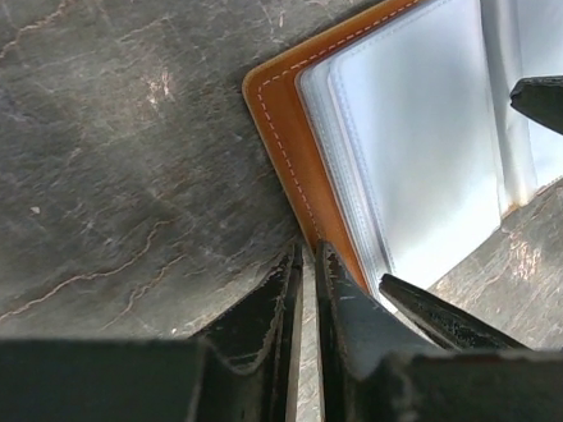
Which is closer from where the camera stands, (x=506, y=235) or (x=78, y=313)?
(x=78, y=313)

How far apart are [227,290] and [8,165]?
6.5 centimetres

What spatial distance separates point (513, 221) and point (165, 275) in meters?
0.15

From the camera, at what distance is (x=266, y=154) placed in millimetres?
136

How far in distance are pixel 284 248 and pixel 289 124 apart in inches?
1.52

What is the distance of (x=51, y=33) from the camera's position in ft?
0.33

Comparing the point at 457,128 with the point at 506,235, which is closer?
the point at 457,128

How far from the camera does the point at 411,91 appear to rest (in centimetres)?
14.4

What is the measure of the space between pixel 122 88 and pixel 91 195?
0.03m

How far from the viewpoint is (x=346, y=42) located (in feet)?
0.43

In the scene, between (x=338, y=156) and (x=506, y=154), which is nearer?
(x=338, y=156)

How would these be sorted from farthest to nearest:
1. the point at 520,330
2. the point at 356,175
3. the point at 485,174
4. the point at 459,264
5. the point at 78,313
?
the point at 520,330
the point at 459,264
the point at 485,174
the point at 356,175
the point at 78,313

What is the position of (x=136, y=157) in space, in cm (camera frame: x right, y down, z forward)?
(-3.4, -1.2, 11.9)

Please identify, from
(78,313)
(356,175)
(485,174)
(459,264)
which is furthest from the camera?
(459,264)

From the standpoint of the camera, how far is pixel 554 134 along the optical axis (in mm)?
188

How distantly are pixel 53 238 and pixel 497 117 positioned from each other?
0.477ft

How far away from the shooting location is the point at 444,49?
0.14 m

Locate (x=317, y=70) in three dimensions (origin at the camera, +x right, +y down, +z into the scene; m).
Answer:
(0.009, -0.036, 0.125)

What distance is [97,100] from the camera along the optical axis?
0.11 meters

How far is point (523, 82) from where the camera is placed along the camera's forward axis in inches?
6.19

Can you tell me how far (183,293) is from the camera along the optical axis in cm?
13.8

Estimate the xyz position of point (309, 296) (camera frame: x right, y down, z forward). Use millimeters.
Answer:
(9, 27, 163)
